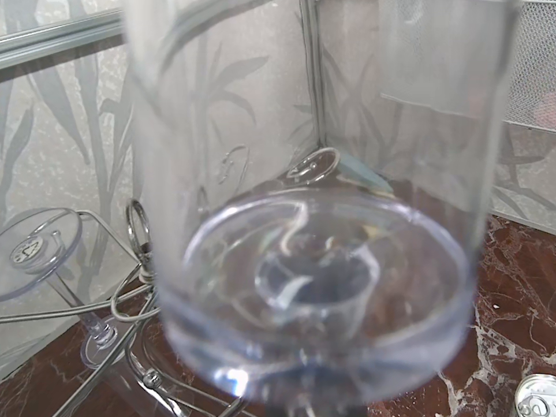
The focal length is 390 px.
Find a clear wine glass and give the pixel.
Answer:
(323, 136)

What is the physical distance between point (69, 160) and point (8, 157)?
0.253 feet

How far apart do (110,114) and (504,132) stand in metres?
0.701

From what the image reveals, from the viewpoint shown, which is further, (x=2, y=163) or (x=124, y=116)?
(x=124, y=116)

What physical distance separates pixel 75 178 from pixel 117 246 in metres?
0.143

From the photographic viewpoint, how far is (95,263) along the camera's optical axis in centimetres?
71.6

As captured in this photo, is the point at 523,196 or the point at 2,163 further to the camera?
the point at 523,196

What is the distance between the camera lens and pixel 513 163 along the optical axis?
0.706 metres

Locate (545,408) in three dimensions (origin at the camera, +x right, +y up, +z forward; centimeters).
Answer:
(27.9, -19.3, 39.6)

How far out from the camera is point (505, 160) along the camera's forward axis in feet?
2.345

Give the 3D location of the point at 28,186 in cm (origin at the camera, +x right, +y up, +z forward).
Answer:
(-35.5, 3.4, 60.0)

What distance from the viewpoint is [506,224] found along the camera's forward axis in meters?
0.678

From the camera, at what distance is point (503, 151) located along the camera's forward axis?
0.707 meters

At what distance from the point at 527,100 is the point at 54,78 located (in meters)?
0.719

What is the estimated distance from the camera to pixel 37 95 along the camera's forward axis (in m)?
0.569

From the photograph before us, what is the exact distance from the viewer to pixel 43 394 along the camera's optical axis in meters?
0.589

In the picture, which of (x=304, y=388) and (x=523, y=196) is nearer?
(x=304, y=388)

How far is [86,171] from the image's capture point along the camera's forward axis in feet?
2.142
